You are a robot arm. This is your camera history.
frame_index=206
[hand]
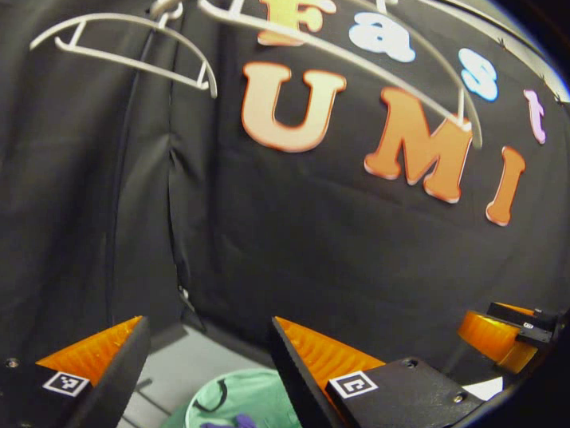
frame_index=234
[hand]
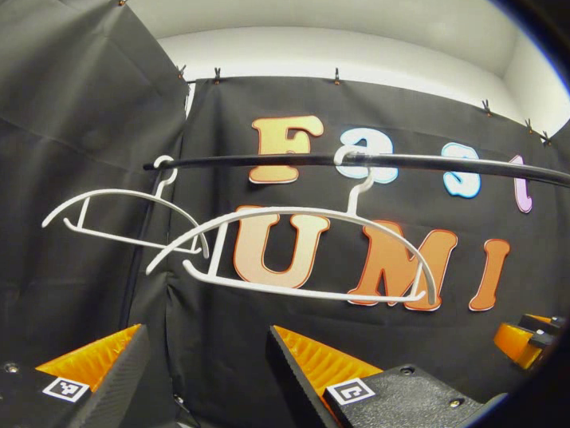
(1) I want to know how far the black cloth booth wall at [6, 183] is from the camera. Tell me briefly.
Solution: I'd say 240 mm.
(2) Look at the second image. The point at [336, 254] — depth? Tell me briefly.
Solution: Around 738 mm.
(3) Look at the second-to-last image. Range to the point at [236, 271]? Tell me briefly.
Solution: 873 mm from the camera.
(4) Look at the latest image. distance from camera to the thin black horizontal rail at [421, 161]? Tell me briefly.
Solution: It's about 259 mm away.
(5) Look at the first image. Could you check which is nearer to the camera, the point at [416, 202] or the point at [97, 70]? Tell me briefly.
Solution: The point at [97, 70] is nearer the lens.
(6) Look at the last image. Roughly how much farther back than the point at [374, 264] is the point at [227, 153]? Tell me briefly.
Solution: 176 mm more distance.
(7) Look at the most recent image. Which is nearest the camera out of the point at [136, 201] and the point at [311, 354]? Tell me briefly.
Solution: the point at [311, 354]
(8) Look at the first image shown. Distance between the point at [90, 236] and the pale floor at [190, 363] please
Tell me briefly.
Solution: I get 766 mm.
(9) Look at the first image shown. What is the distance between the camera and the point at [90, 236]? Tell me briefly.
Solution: It's about 511 mm away.
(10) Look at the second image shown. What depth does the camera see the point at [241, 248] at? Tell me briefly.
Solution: Roughly 782 mm.
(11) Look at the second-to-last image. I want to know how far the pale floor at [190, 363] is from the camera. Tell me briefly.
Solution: It's roughly 864 mm from the lens.
